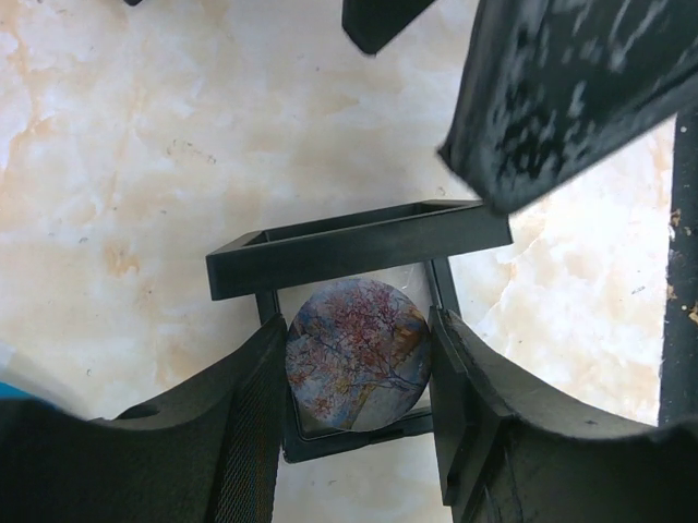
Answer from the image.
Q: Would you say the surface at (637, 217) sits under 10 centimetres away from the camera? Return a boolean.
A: False
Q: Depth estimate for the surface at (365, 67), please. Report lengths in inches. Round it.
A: 7 inches
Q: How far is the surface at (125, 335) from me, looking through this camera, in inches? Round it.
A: 7 inches
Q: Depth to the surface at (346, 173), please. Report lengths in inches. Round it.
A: 7 inches
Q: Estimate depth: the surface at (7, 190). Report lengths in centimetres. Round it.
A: 18 centimetres
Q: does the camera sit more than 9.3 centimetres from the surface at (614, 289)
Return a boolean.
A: True
